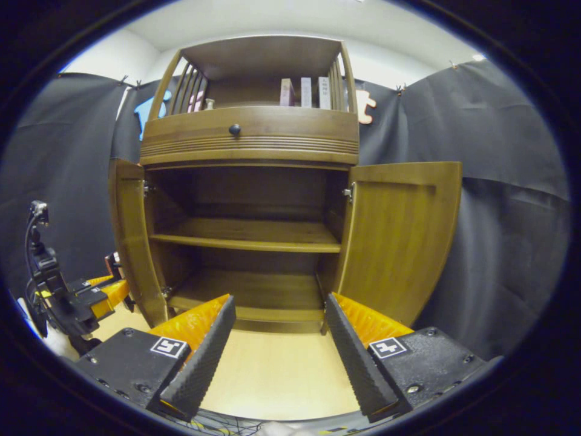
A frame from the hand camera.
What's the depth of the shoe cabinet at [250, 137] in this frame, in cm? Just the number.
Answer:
40.1
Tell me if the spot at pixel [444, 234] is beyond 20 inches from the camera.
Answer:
no
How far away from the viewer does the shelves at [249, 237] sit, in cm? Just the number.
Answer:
54.7
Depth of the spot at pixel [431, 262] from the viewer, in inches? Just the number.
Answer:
7.5
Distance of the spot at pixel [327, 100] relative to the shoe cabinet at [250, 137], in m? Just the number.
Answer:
0.409
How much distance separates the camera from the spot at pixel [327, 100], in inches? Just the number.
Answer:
23.0
